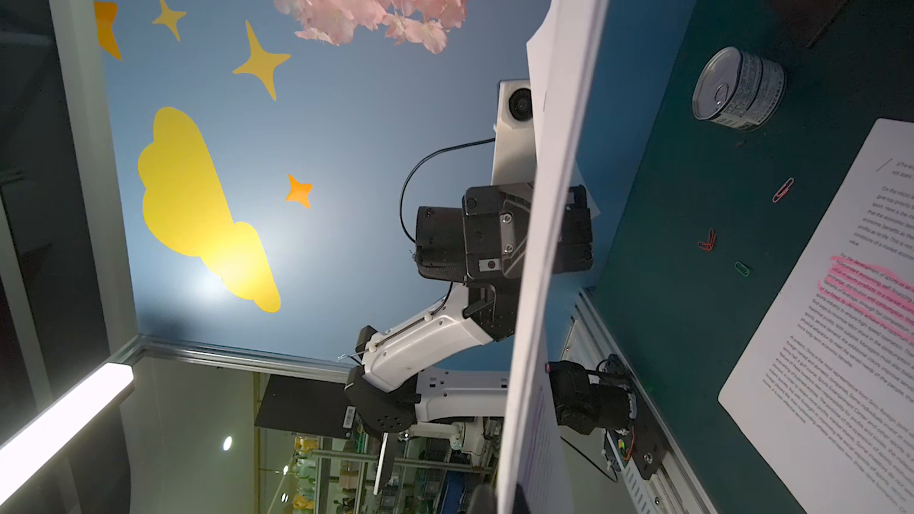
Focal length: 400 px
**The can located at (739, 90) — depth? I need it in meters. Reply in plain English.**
The estimated depth of the can located at (739, 90) from the camera is 0.443 m.

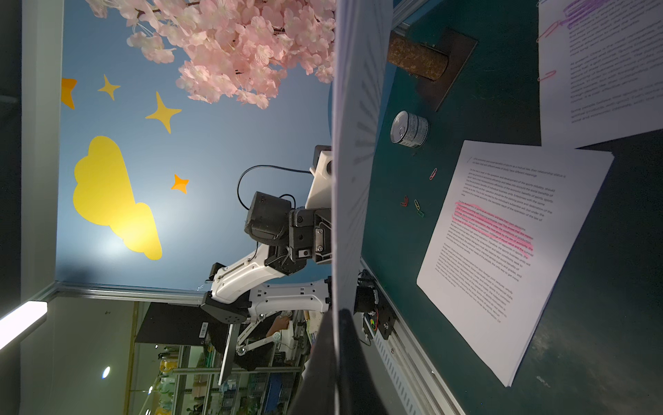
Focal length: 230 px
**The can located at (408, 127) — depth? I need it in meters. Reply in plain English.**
The estimated depth of the can located at (408, 127) from the camera is 0.556 m.

